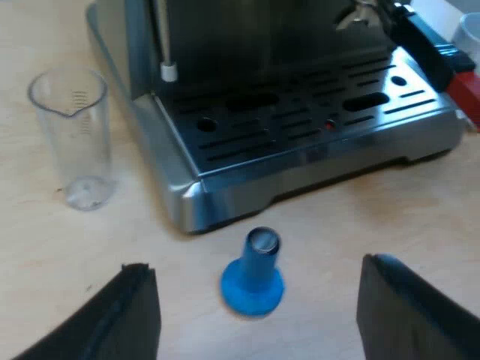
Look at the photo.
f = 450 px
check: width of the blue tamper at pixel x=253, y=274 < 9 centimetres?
yes
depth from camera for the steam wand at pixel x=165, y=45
37.9 centimetres
